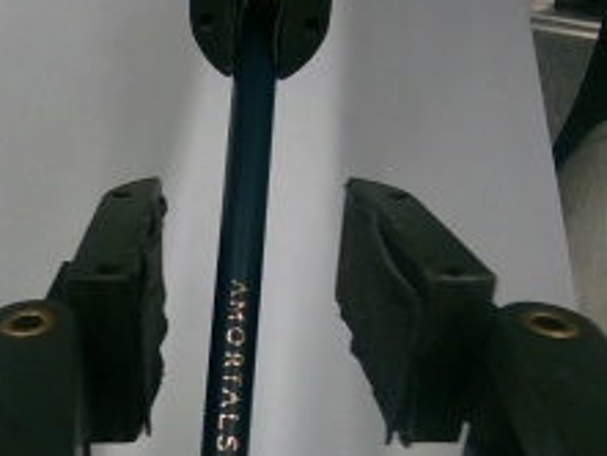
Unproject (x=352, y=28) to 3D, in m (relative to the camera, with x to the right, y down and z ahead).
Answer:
(0.019, -0.082, 0.254)

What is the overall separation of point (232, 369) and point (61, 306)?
28mm

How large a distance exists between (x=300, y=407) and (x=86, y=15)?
176mm

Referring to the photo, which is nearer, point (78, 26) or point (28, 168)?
point (28, 168)

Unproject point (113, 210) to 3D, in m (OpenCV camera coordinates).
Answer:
(-0.031, -0.003, 0.095)

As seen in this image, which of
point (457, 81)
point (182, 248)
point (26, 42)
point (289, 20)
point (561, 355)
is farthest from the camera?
point (457, 81)

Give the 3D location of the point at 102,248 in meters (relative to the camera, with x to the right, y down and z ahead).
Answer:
(-0.029, 0.003, 0.082)

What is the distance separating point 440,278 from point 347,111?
0.157m

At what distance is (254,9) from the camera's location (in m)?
0.114

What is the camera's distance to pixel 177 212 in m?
0.195

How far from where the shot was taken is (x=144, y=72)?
0.224m

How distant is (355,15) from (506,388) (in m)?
0.213

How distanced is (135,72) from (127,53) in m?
0.011

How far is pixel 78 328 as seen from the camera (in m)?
0.073

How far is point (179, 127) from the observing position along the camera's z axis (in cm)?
21.3

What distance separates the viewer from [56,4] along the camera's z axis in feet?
0.775

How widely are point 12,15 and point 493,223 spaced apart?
0.658ft

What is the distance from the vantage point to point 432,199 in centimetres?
21.5

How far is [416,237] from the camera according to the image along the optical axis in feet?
0.303

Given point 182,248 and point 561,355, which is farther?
point 182,248

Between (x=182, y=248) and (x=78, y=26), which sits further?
(x=78, y=26)

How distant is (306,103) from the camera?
229 millimetres

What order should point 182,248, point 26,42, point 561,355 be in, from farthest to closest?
point 26,42, point 182,248, point 561,355
